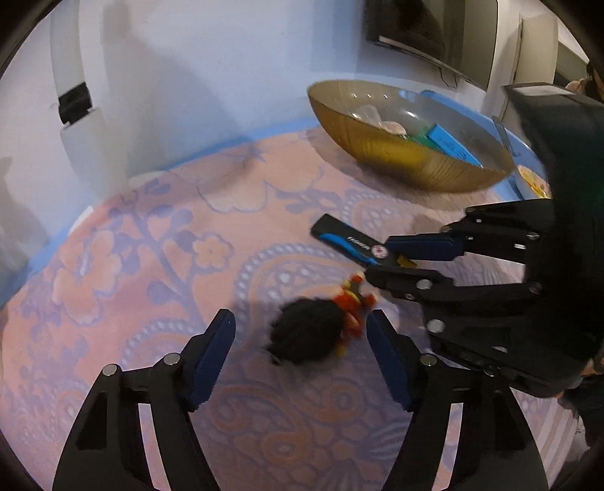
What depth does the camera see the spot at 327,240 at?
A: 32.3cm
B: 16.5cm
B
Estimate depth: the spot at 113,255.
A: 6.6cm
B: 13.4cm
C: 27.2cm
B
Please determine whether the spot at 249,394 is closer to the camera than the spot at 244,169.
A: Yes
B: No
A
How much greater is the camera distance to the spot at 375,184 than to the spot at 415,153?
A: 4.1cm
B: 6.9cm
B
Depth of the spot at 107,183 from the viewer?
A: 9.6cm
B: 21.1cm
B
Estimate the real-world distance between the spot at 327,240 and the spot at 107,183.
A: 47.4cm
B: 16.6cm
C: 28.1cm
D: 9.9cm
C
